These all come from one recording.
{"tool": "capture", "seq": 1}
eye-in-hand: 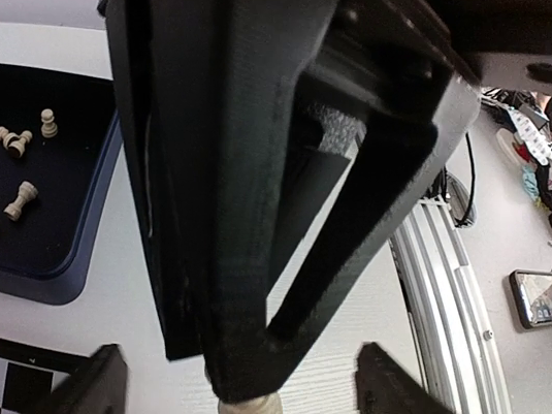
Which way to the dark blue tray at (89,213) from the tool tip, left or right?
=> left
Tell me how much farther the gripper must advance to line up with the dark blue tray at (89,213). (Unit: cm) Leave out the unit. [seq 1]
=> 12.7
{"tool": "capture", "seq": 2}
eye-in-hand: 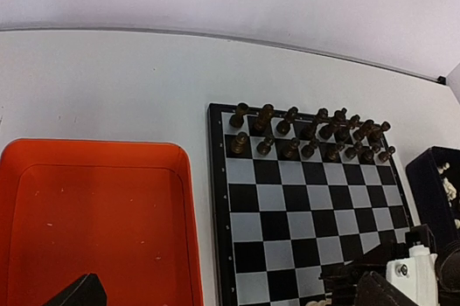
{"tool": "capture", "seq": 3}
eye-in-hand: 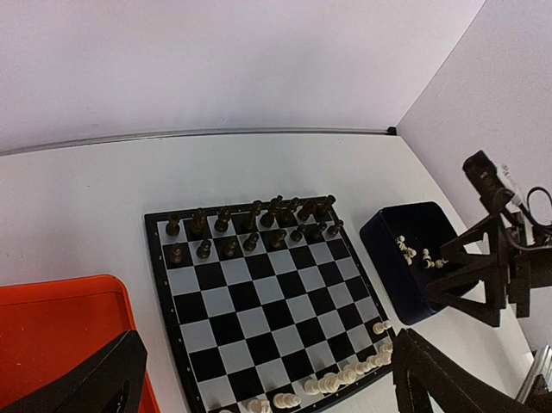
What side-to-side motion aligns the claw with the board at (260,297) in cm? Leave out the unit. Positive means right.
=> -0.9
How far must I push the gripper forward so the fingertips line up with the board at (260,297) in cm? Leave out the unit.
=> 18.8
